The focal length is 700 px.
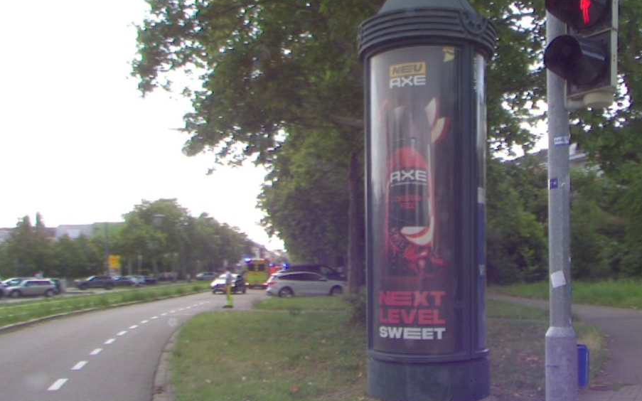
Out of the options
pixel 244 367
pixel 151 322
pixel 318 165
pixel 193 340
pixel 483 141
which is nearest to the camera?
pixel 483 141

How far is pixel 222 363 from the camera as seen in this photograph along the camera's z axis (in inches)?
422

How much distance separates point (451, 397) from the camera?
7.68 metres

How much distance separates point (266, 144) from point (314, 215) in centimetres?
1722

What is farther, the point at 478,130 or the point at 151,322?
the point at 151,322

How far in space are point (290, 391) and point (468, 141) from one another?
3586mm

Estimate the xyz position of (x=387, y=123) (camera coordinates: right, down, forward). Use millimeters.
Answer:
(798, -875, 8367)

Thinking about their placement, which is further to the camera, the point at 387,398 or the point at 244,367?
the point at 244,367

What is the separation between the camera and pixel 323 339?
544 inches

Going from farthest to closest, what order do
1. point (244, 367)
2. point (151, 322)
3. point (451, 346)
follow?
point (151, 322)
point (244, 367)
point (451, 346)

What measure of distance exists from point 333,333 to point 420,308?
6.69 metres

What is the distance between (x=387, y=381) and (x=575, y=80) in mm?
5259

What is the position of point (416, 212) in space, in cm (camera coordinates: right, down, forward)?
(110, 14, 799)

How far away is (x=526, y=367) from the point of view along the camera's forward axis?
1061 cm

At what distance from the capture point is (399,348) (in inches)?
313

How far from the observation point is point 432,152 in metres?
8.02

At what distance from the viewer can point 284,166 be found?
47.2 m

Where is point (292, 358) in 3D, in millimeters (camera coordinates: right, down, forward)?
(-435, 2395, 10927)

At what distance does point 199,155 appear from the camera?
24033 millimetres

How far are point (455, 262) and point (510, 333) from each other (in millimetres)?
7849

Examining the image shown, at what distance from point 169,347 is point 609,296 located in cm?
1759

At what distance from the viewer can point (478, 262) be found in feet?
26.7

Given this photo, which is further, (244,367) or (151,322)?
(151,322)
